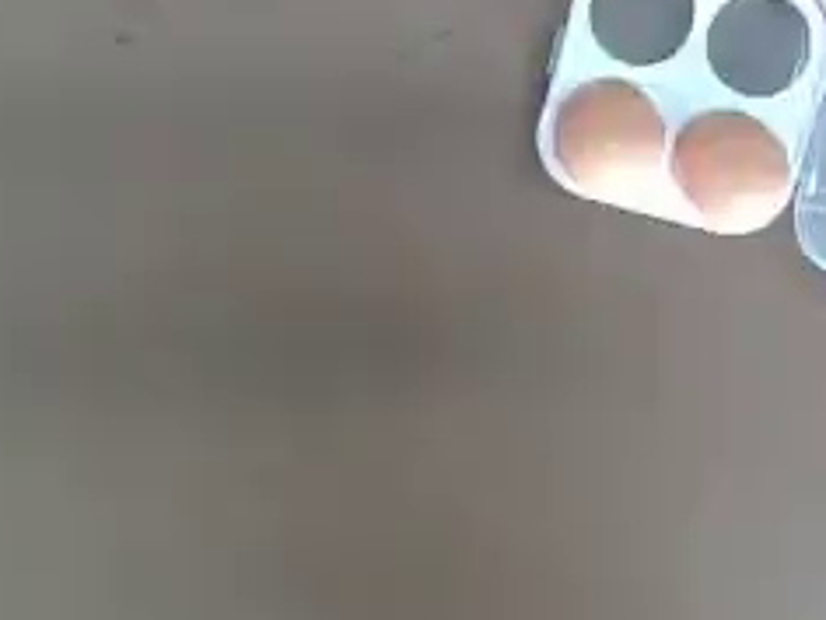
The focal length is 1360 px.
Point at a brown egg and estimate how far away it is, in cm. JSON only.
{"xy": [729, 162], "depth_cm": 51.4}
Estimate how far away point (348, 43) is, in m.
0.559
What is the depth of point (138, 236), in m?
0.576
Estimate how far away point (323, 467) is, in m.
0.589
